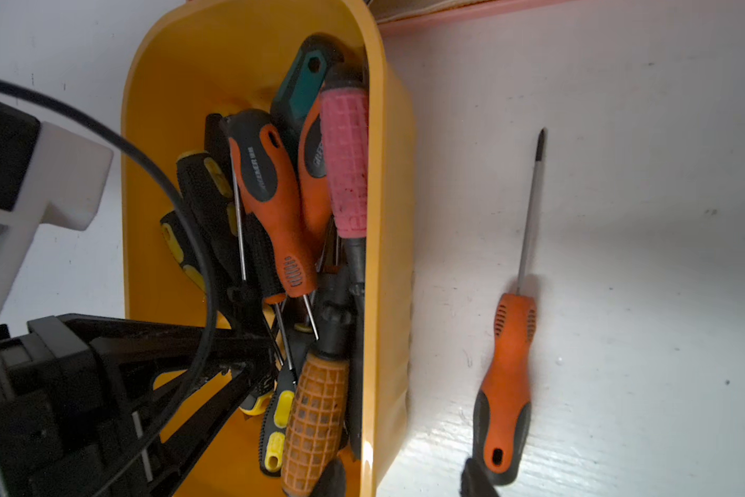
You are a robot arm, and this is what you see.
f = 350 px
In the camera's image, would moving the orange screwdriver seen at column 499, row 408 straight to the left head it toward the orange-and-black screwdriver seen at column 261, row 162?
yes
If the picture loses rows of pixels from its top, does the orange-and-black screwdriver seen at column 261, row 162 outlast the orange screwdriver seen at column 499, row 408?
no
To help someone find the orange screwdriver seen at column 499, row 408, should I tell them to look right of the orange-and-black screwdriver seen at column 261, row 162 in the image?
yes
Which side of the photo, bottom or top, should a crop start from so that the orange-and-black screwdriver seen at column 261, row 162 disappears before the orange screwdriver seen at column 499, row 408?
top
